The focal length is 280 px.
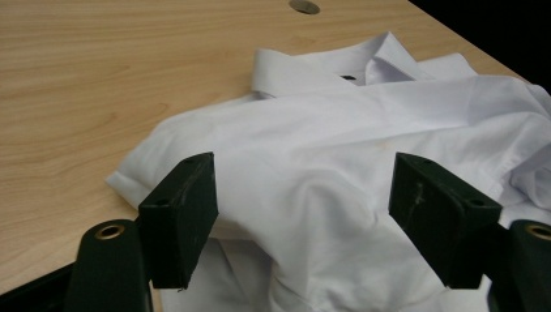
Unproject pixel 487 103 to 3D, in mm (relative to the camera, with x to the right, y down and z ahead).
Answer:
(187, -46, 247)

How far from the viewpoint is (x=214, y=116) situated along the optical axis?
0.18m

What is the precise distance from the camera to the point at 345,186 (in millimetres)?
149

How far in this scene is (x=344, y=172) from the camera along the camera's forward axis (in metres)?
0.17

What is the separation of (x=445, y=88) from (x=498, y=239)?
0.22 meters

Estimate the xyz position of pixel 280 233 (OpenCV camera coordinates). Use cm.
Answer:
(0.2, 3.5, 13.0)

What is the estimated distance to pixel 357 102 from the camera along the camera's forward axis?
0.23 metres

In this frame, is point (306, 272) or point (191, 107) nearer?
point (306, 272)

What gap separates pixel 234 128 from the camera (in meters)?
0.18

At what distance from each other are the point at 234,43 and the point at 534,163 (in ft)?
1.02

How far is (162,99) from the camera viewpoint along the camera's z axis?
0.26 metres

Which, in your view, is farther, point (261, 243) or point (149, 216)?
point (261, 243)

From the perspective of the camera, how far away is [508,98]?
246mm

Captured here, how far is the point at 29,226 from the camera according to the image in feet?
0.55

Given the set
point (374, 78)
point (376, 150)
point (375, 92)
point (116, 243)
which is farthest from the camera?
point (374, 78)

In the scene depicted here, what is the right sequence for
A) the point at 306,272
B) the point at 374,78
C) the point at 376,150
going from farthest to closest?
the point at 374,78 → the point at 376,150 → the point at 306,272

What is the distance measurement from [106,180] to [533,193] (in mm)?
340

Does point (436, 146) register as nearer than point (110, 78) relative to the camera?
Yes

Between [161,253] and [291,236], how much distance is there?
0.225 feet

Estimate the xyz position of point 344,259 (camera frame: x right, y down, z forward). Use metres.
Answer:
(0.031, 0.047, 0.128)

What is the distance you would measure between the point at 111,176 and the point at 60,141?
66 millimetres

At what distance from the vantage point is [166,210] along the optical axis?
68mm

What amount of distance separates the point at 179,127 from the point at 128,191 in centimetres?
5.1
